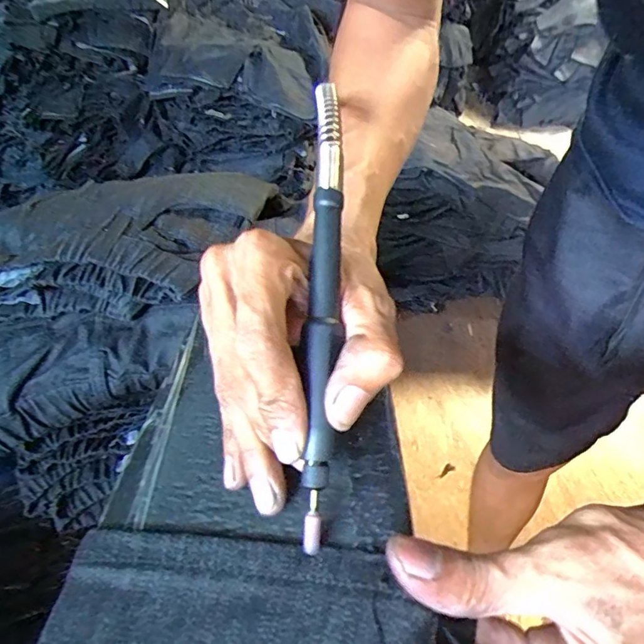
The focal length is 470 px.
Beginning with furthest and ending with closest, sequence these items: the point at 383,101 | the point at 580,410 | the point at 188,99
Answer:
the point at 188,99
the point at 580,410
the point at 383,101

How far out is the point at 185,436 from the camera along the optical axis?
0.782 ft

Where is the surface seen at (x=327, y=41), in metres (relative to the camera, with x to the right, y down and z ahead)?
(0.014, -0.742, 1.241)

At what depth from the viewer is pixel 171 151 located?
1246 millimetres

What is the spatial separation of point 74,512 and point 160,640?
512mm

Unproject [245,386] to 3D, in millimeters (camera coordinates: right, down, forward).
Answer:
(-31, 26, 191)

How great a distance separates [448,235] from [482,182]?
166 mm

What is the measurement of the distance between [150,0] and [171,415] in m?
1.358

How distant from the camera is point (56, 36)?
124.2cm

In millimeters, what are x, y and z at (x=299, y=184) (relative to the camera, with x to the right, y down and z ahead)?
(-59, -357, 1218)

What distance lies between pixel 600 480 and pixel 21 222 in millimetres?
1224

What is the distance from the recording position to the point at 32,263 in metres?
0.433

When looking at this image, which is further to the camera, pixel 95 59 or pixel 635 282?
pixel 95 59

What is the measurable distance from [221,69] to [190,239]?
2.834 feet

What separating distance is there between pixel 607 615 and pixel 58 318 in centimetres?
46.6

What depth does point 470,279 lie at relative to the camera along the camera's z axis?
146.0 centimetres

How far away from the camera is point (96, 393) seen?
0.427m

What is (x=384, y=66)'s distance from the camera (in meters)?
0.335

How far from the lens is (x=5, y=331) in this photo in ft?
1.489

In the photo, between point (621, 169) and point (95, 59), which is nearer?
point (621, 169)

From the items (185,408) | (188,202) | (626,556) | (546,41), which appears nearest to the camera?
(626,556)

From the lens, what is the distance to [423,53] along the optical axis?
35.0 centimetres

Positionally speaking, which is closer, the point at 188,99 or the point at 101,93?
the point at 188,99
